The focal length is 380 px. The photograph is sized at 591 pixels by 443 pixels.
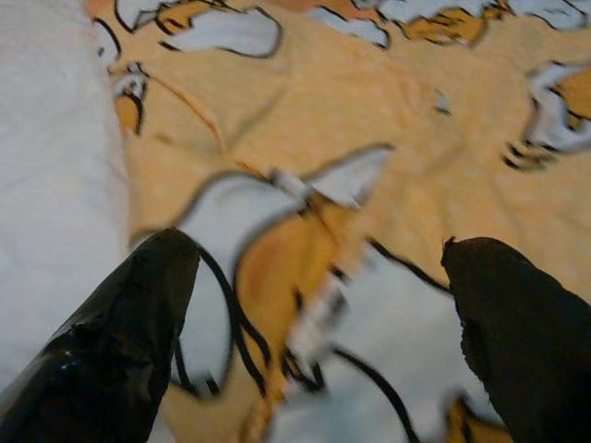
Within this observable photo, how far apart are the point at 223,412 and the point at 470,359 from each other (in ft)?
0.576

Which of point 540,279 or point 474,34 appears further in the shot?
point 474,34

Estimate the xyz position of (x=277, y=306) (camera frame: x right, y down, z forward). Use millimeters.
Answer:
(-10, 55, 225)

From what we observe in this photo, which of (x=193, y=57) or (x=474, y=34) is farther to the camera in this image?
(x=474, y=34)

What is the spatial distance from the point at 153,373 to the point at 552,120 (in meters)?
0.395

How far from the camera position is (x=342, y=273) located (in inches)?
8.99

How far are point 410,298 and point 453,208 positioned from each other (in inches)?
3.56

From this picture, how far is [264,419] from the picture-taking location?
206mm

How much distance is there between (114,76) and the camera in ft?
1.333

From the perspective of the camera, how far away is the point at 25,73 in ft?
1.479

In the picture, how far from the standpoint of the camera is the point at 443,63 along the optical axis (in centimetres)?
40.7

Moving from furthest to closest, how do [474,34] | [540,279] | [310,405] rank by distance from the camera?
1. [474,34]
2. [310,405]
3. [540,279]

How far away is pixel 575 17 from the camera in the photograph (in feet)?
1.586

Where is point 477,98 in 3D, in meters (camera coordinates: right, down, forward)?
(0.181, -0.118, 0.360)

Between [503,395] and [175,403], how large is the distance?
20.1 cm

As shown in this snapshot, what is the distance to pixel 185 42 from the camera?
392mm

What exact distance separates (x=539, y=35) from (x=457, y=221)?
0.349 metres

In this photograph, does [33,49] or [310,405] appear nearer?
[310,405]

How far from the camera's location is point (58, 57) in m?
0.474

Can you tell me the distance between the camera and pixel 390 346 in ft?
0.689

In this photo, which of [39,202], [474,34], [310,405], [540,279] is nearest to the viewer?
[540,279]

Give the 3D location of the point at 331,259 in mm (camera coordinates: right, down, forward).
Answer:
(24, 27, 236)

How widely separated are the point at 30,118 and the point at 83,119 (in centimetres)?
6.0
